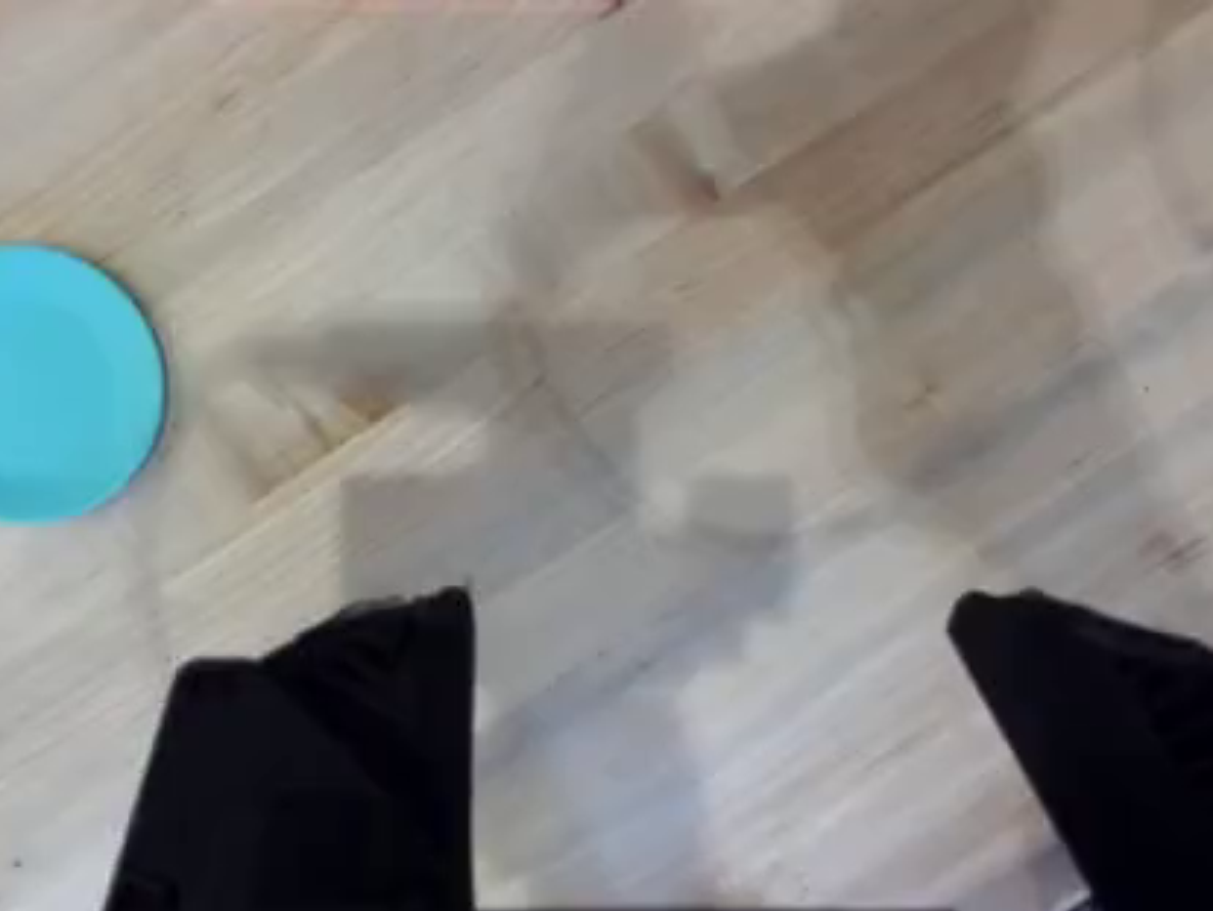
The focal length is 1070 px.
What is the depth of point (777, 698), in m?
0.47
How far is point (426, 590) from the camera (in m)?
0.47
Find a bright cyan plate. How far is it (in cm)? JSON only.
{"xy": [21, 382], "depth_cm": 44.7}
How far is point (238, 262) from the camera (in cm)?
45.1
